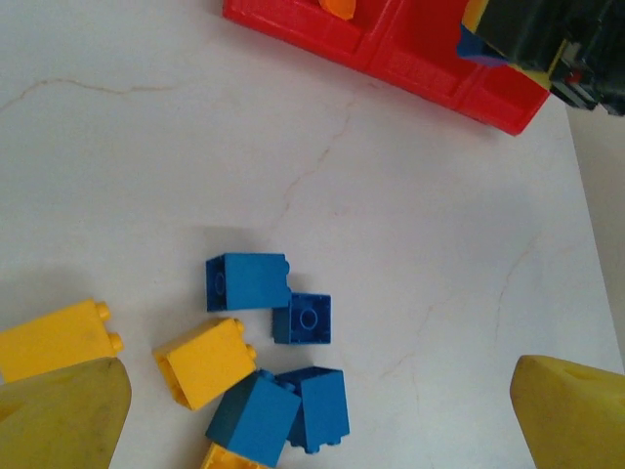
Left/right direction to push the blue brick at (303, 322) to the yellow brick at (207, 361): left.
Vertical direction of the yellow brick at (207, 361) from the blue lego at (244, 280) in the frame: down
